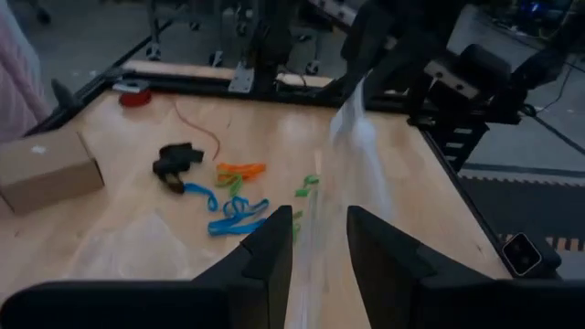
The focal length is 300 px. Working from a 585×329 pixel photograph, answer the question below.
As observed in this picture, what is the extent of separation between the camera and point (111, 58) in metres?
2.55

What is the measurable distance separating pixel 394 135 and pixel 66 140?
1.932 feet

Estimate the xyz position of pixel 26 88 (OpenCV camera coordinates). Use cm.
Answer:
(-105.3, -31.0, 115.0)

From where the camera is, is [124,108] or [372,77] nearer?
[372,77]

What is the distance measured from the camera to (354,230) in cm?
9.3

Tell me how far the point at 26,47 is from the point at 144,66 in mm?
888

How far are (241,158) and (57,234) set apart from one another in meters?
0.28

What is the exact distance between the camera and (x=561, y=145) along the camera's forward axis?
82.37 inches

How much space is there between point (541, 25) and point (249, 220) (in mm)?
5260

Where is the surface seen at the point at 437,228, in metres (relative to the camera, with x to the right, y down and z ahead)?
(0.213, 0.091, 0.439)

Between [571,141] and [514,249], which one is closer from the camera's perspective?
[514,249]

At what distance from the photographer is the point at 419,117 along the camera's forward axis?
2.285 ft

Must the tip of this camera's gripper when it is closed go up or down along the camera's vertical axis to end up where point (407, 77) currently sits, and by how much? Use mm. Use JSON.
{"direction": "up", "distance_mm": 96}

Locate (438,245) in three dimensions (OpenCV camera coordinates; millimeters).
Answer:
(202, 110, 412)

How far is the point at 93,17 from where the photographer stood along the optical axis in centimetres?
338.8

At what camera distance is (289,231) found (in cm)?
8.6

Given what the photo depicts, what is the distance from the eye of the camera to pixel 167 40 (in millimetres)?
3003

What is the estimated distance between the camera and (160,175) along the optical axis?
45.4 cm

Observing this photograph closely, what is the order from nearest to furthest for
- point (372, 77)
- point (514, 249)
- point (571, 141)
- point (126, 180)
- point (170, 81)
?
1. point (372, 77)
2. point (514, 249)
3. point (126, 180)
4. point (170, 81)
5. point (571, 141)

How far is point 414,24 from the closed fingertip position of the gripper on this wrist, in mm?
211

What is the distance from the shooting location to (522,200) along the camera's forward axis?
156.5 cm

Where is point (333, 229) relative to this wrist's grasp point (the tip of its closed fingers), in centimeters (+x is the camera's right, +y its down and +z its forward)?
(4.5, 6.9, 30.8)

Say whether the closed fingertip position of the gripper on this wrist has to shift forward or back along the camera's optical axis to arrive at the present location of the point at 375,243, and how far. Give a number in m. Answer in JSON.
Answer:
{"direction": "back", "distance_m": 0.034}

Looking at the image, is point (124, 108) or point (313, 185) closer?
point (313, 185)

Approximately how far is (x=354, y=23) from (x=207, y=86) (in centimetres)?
52.2

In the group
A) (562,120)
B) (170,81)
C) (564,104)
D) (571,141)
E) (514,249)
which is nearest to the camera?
(514,249)

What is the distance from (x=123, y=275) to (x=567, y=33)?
89.9 centimetres
